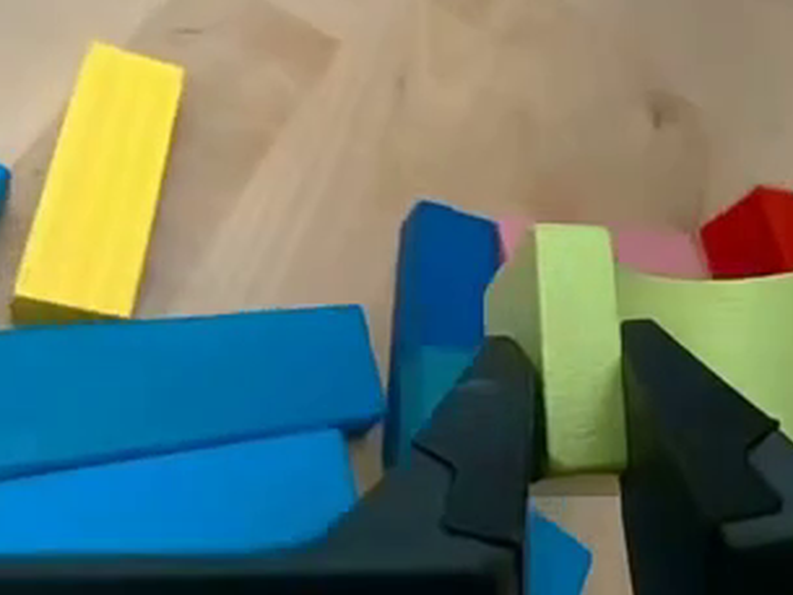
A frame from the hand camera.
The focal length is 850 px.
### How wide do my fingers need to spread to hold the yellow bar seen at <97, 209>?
2.3 cm

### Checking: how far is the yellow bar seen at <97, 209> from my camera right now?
18.7 cm

